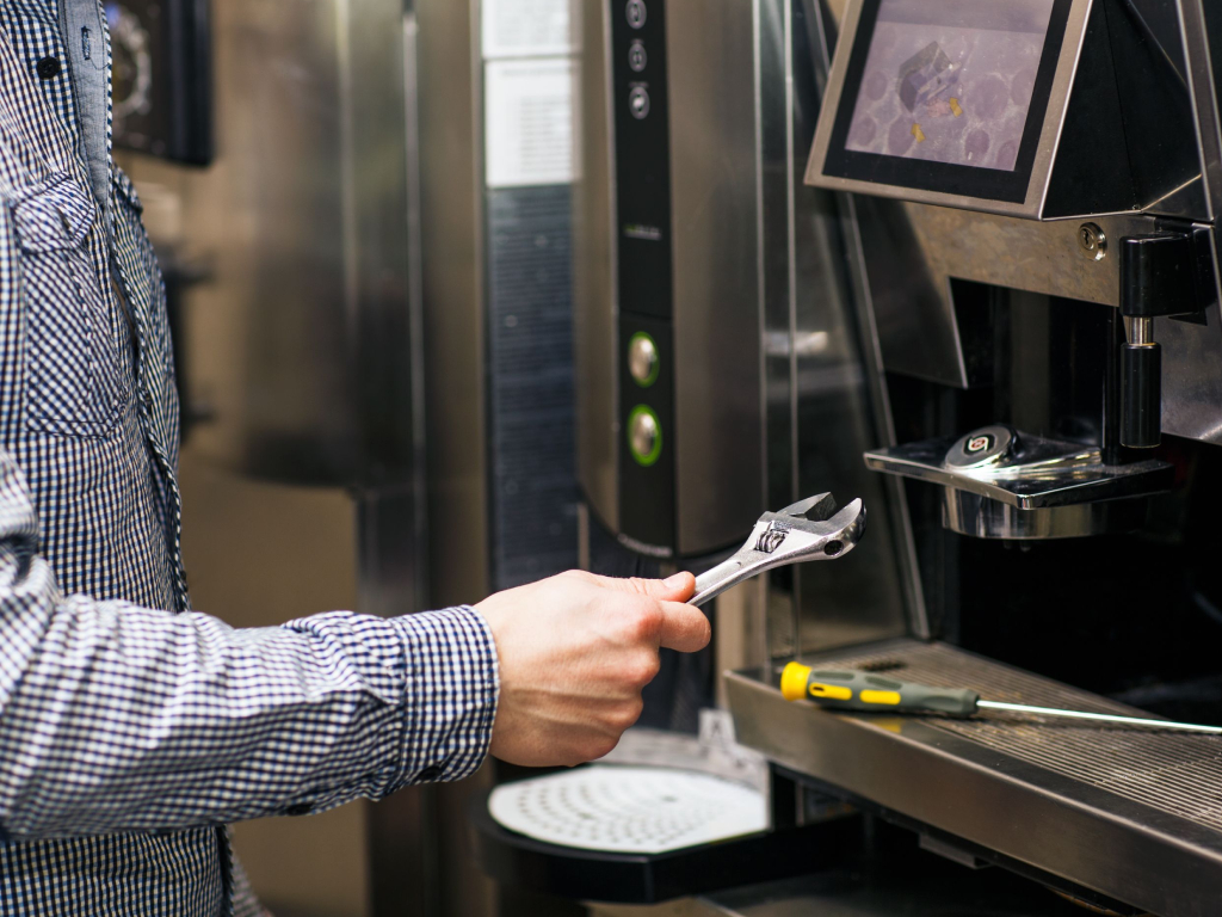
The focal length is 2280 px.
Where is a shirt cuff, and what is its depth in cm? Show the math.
Pixel: (448, 694)
Edges: (443, 779), (452, 608)
Size in pixels = sqrt((452 - 443)**2 + (779 - 608)**2) = 171 px
Actual size ~ 8.8 cm
Distance from the camera = focal length * actual size / size in pixels = 2280 * 8.8 / 171 = 117.3 cm
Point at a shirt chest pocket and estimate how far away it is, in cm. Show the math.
Pixel: (66, 314)
Edges: (49, 180), (81, 437)
Size in pixels = sqrt((81 - 49)**2 + (437 - 180)**2) = 259 px
Actual size ~ 13.6 cm
Distance from the camera = focal length * actual size / size in pixels = 2280 * 13.6 / 259 = 119.7 cm
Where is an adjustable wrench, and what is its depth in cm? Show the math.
Pixel: (787, 543)
Edges: (689, 603), (864, 506)
Size in pixels = sqrt((864 - 689)**2 + (603 - 506)**2) = 200 px
Actual size ~ 11.0 cm
Distance from the camera = focal length * actual size / size in pixels = 2280 * 11.0 / 200 = 125.4 cm
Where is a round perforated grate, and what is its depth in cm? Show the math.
Pixel: (629, 808)
Edges: (488, 806), (766, 811)
Size in pixels = sqrt((766 - 488)**2 + (811 - 806)**2) = 278 px
Actual size ~ 20.1 cm
Distance from the camera = focal length * actual size / size in pixels = 2280 * 20.1 / 278 = 164.8 cm
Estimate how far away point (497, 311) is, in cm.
196.0
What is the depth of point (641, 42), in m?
1.597
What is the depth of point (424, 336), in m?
2.066
